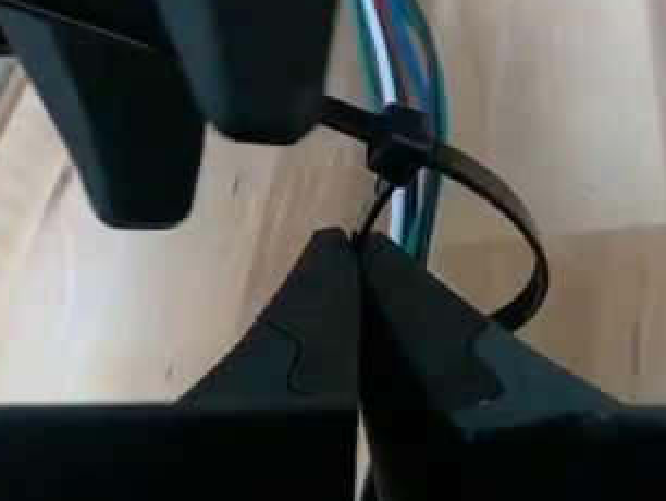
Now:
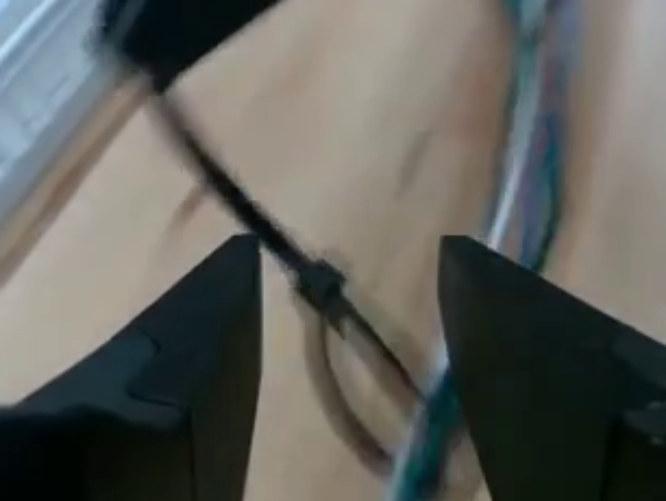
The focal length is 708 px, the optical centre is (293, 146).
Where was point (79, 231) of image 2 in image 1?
out of view
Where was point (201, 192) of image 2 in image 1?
[69, 168]
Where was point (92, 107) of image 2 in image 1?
out of view
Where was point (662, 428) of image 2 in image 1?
on the gripper
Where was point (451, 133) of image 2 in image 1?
hidden
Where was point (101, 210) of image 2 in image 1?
out of view
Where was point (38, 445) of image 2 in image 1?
on the gripper
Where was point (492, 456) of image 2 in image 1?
on the gripper
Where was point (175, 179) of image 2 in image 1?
[48, 167]
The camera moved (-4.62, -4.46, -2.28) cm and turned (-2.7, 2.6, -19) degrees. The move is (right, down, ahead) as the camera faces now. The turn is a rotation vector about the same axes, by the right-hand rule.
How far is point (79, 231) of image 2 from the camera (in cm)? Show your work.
Same point in image 1: out of view, so can't triangulate
Depth by eye ≈ 25.1 cm
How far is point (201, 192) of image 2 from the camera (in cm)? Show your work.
Same point in image 1: (69, 168)
Lens distortion: small
With the camera's turn undone = (69, 168) rotated by (2.7, -2.6, 19) degrees = (44, 55)
Shift in x = 44 − 201 = -157 px
Pixels from centre = 44 − 293 = -249 px
Depth = (focal length × move right − pixels from centre × move ahead) ÷ shift = (708 × (-4.62) − (-249) × (-2.28)) ÷ (-157) = (-3270.96 − 567.72) ÷ (-157) = -3838.68 ÷ (-157) = 24.5 cm
